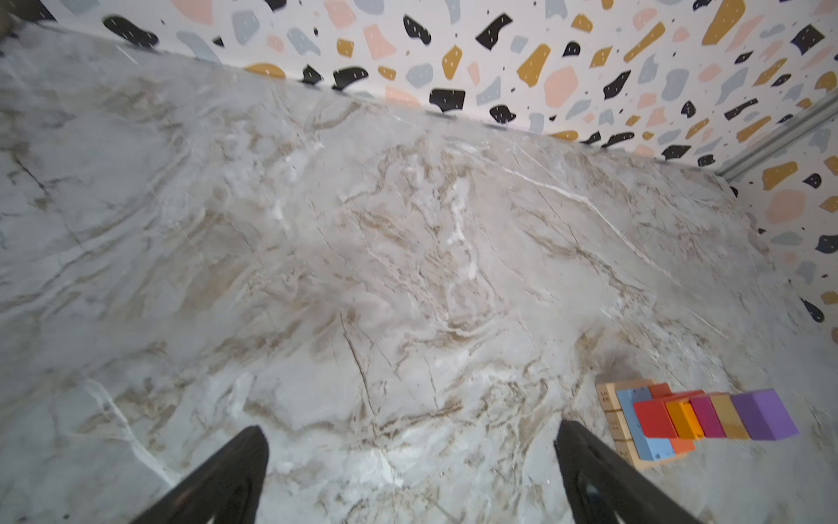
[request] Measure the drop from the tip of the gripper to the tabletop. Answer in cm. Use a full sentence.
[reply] To bring its tips level with the tabletop, the hand must descend 17.3 centimeters.
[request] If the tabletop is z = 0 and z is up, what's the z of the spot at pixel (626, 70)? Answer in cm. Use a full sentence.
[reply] Relative to the tabletop, the height of the spot at pixel (626, 70) is 10.1 centimeters.
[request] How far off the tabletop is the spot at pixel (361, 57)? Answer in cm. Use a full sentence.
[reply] Measured up from the tabletop, the spot at pixel (361, 57) is at 3.0 centimeters.
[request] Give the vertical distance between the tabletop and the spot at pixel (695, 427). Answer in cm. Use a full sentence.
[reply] Relative to the tabletop, the height of the spot at pixel (695, 427) is 7.5 centimeters.
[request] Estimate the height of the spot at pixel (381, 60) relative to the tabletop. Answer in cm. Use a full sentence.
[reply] Relative to the tabletop, the height of the spot at pixel (381, 60) is 3.2 centimeters.
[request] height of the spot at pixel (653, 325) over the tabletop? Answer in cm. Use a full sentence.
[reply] Measured up from the tabletop, the spot at pixel (653, 325) is at 0.0 centimeters.
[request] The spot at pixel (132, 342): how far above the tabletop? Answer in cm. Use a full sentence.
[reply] The spot at pixel (132, 342) is 0.0 centimeters above the tabletop.
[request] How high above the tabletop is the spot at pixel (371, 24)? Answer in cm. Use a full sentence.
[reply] Measured up from the tabletop, the spot at pixel (371, 24) is at 6.9 centimeters.
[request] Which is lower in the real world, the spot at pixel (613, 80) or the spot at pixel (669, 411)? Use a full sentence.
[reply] Of the spot at pixel (613, 80) and the spot at pixel (669, 411), the spot at pixel (669, 411) is lower.
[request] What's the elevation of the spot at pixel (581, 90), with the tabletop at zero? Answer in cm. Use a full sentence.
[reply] Measured up from the tabletop, the spot at pixel (581, 90) is at 6.0 centimeters.
